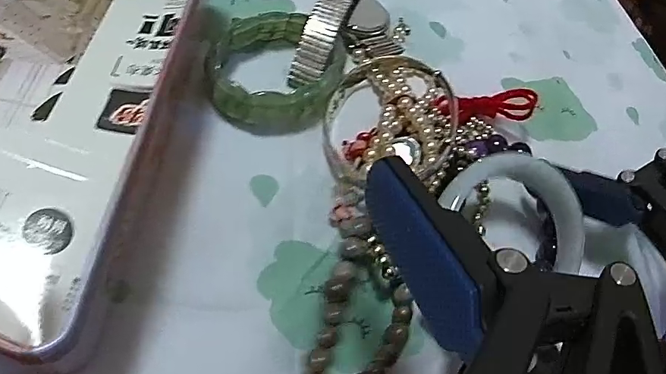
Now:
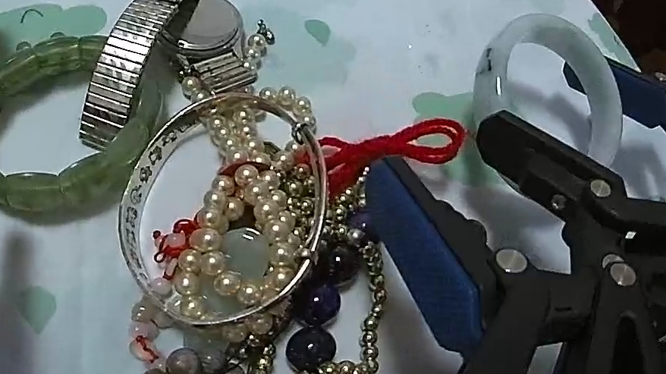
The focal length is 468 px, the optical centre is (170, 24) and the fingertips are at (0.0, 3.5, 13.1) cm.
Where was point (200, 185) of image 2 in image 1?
[370, 117]
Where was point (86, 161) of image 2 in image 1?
[305, 88]
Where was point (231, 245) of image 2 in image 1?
[397, 148]
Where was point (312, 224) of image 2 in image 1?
[445, 139]
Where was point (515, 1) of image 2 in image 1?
[576, 22]
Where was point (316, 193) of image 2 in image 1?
[448, 121]
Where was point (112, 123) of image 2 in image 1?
[315, 70]
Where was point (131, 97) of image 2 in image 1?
[328, 55]
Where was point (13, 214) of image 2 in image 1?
[241, 127]
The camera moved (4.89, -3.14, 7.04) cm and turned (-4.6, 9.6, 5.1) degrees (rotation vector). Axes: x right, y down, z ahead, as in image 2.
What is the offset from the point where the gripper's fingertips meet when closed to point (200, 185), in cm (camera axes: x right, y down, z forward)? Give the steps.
In image 1: (370, 117)
Lens distortion: significant, but it mostly cancels in the depth
With the camera's turn undone = (370, 117) rotated by (4.6, -9.6, -5.1) degrees = (286, 61)
Disparity in y = 61 - 185 = -124 px
Pixels from centre = 61 - 24 = 37 px
Depth = (focal length * move down - pixels from centre * move ahead) / disparity = (468 * (-3.14) - 37 * 7.04) / (-124) = (-1469.52 - 260.48) / (-124) = -1730 / (-124) = 14.0 cm
Right of the camera: about 0.9 cm
Down from the camera: about 5.0 cm
From the fingertips = (right, down, depth) - fingertips = (0.9, 5.0, 14.0) - (0.0, 3.5, 13.1) = (0.9, 1.5, 0.9) cm
Would closing now pinch that exact spot? maybe
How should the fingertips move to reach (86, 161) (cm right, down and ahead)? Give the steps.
In image 1: (305, 88)
Lens distortion: small
With the camera's turn undone = (305, 88) rotated by (4.6, -9.6, -5.1) degrees = (226, 40)
Disparity in x = 226 - 86 = 140 px
Pixels from centre = 226 - 170 = 56 px
Depth = (focal length * move right - pixels from centre * move ahead) / disparity = (468 * 4.89 - 56 * 7.04) / 140 = (2288.52 - 394.24) / 140 = 1894.28 / 140 = 13.5 cm
Right of the camera: about -2.6 cm
Down from the camera: about 4.2 cm
From the fingertips = (right, down, depth) - fingertips = (-2.6, 4.2, 13.5) - (0.0, 3.5, 13.1) = (-2.6, 0.7, 0.4) cm
Would closing now pinch that exact spot? maybe
